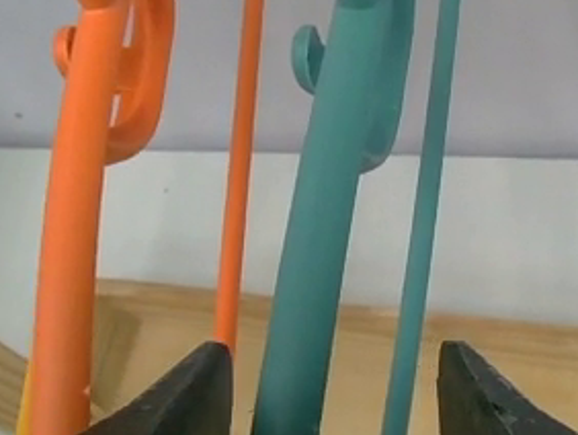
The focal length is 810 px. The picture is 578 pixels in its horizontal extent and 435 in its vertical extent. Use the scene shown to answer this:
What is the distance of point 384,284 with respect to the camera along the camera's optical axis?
653 millimetres

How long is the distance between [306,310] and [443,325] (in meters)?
0.476

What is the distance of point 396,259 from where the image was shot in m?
0.662

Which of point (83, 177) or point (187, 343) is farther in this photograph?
point (187, 343)

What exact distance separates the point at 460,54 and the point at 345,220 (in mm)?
505

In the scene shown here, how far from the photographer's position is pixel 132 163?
2.551 ft

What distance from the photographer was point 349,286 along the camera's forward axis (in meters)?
0.660

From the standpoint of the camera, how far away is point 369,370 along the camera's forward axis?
61.3 cm

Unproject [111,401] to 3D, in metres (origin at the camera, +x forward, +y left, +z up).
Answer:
(0.653, 0.141, -0.147)

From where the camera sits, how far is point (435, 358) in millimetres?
598

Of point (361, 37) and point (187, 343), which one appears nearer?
point (361, 37)

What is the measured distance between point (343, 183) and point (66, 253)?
4.8 centimetres

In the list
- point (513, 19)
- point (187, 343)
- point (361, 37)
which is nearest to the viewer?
point (361, 37)

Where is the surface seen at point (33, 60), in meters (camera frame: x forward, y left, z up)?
(0.712, 0.218, 0.135)

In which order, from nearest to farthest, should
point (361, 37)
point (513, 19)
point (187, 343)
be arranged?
point (361, 37) → point (513, 19) → point (187, 343)

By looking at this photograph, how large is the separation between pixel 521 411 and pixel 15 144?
0.798 metres

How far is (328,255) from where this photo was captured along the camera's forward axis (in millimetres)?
119

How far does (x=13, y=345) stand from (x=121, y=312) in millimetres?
114

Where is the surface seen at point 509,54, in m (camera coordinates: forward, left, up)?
(0.587, -0.164, 0.121)

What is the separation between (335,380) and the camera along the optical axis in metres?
0.617

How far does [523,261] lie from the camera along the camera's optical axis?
2.080 feet

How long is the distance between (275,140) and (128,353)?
0.228 meters
